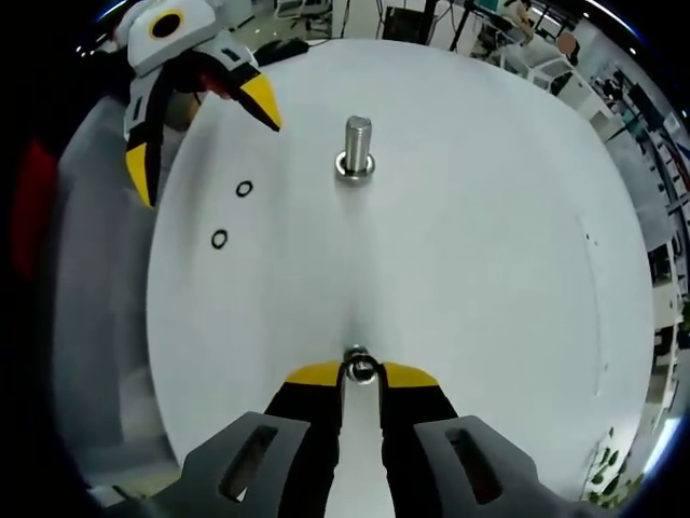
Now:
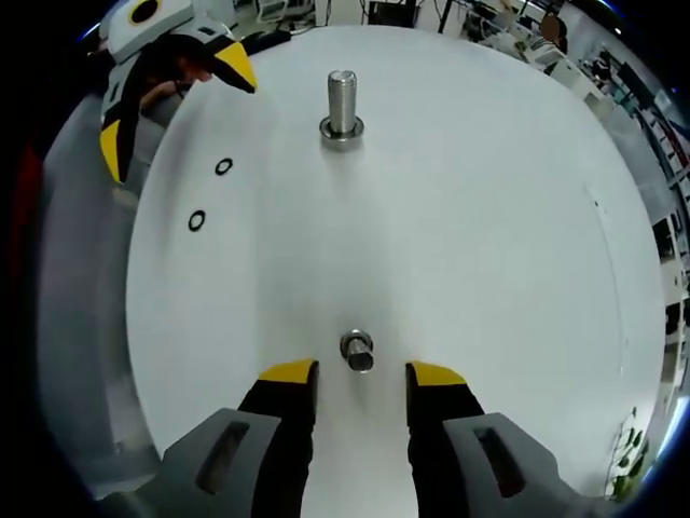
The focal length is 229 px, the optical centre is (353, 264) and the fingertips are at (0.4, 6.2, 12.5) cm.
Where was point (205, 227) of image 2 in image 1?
[227, 246]
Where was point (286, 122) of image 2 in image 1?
[302, 149]
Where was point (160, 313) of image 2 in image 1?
[181, 319]
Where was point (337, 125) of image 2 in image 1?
[351, 165]
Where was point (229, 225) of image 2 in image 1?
[248, 244]
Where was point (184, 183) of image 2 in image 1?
[205, 199]
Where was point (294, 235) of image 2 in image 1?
[309, 262]
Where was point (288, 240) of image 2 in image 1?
[303, 265]
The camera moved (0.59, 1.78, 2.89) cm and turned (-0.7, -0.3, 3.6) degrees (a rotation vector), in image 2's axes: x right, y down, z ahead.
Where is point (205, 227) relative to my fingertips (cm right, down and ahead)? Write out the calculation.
In image 1: (227, 246)
Lens distortion: too large to triangulate
Depth by eye ≈ 15.3 cm
Right of the camera ≈ -11.8 cm
Down from the camera ≈ -2.9 cm
From the fingertips = (right, down, depth) − fingertips = (-11.8, -2.9, 15.3) − (0.4, 6.2, 12.5) = (-12.2, -9.1, 2.8) cm
Would closing now pinch that exact spot? no
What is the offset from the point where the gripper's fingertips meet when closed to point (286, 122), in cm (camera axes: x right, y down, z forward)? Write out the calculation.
In image 1: (302, 149)
Lens distortion: too large to triangulate
Depth by eye ≈ 18.2 cm
Right of the camera ≈ -6.4 cm
Down from the camera ≈ -13.5 cm
From the fingertips = (right, down, depth) − fingertips = (-6.4, -13.5, 18.2) − (0.4, 6.2, 12.5) = (-6.8, -19.7, 5.7) cm
Would closing now pinch that exact spot? no
